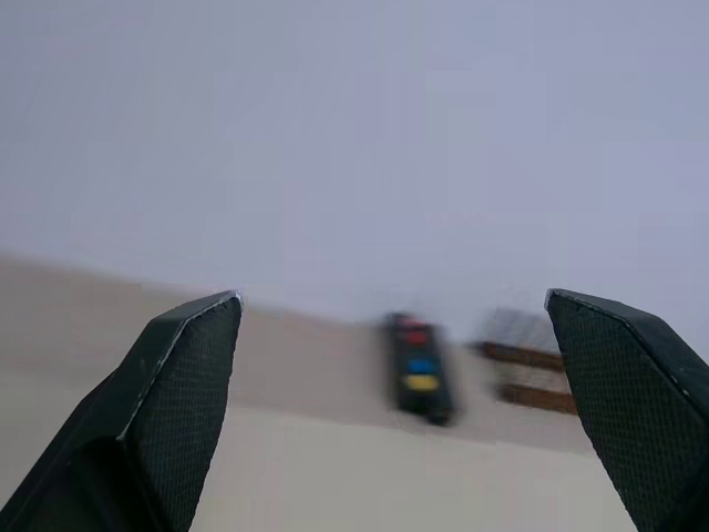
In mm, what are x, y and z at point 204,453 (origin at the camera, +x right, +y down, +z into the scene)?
(-28, 34, 80)

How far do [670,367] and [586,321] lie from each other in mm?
22

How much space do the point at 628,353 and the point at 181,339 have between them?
7.5 centimetres

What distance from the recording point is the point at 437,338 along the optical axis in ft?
2.119

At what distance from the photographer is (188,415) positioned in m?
0.073

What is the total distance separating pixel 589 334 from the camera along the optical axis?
0.085 m

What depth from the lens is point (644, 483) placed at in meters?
0.069

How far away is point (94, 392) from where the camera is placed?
0.208 ft

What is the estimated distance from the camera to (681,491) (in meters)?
0.061

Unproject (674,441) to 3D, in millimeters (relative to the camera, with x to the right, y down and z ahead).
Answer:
(46, 25, 62)

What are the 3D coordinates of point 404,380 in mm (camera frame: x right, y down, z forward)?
(61, 140, 544)

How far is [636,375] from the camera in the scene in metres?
0.071

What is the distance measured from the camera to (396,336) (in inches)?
24.42

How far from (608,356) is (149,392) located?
7.7 cm

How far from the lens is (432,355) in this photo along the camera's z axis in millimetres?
605
